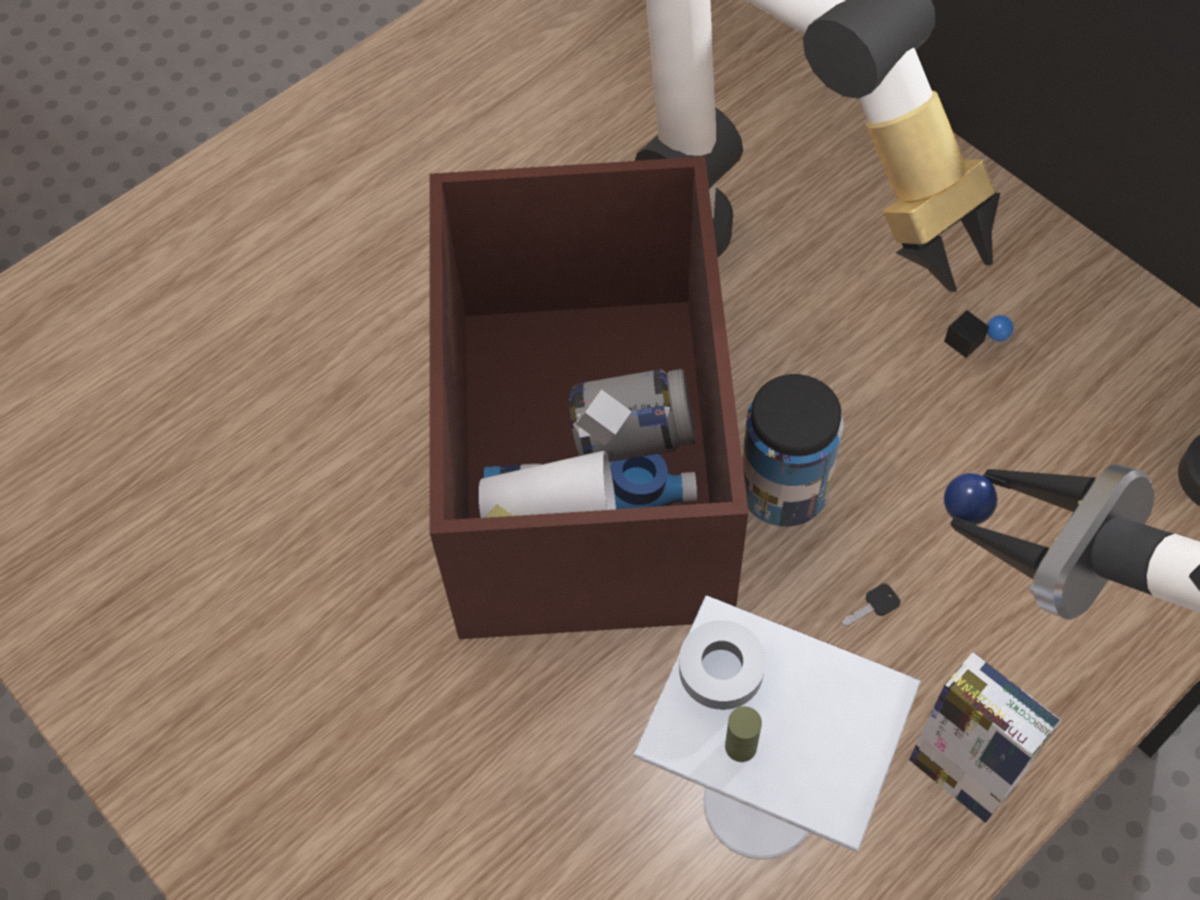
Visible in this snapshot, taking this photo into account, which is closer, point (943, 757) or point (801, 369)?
point (943, 757)

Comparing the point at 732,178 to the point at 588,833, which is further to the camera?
the point at 732,178

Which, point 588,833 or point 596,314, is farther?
point 596,314

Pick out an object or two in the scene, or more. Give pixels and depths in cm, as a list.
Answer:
- jar [647, 418]: 134.0 cm
- box [981, 736]: 119.2 cm

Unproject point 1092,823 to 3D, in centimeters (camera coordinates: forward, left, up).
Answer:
(220.5, -72.6, -55.0)

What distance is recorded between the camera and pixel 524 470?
52.86 inches

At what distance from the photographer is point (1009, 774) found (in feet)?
3.943

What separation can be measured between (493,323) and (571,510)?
0.341 m

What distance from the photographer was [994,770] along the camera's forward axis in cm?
121.8

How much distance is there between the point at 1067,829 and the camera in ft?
7.224

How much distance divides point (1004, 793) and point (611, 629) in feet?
1.259

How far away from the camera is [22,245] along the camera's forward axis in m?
2.800

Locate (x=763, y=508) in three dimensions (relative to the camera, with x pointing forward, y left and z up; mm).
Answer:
(1433, -157, -56)

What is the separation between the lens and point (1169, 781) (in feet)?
7.329

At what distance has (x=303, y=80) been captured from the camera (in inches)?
69.66

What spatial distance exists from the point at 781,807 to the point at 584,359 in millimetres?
602

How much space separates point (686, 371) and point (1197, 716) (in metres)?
1.207

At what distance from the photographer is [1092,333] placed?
1561 millimetres
